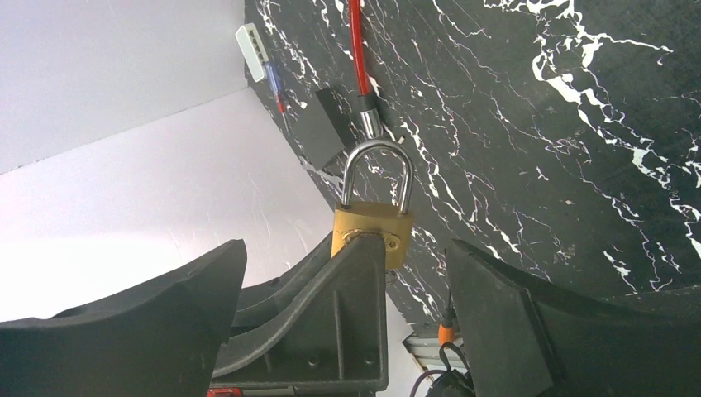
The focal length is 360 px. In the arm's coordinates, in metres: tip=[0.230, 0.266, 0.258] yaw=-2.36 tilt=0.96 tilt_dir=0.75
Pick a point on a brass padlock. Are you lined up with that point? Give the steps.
Brass padlock: at (385, 219)
Going straight down, the gripper lands at: (381, 216)
Gap right in the picture ~ 0.001 m
Gap up in the picture ~ -0.001 m
Picture right, in the arm's axes = (cos(yaw), sin(yaw)) = (cos(-2.36), sin(-2.36)) = (-0.710, -0.704)
Picture up, in the arm's axes = (-sin(yaw), cos(yaw)) = (0.704, -0.710)
Move = gap right * picture right + gap up * picture up = 0.001 * (-0.710, -0.704) + (-0.001) * (0.704, -0.710) = (-0.001, 0.000) m
Goal = tip + move = (0.230, 0.266) + (-0.001, 0.000) = (0.229, 0.266) m
Length of the move = sqrt((-0.001)**2 + 0.000**2) = 0.001 m
Lined up (within 0.02 m)? 0.001 < 0.02, so yes
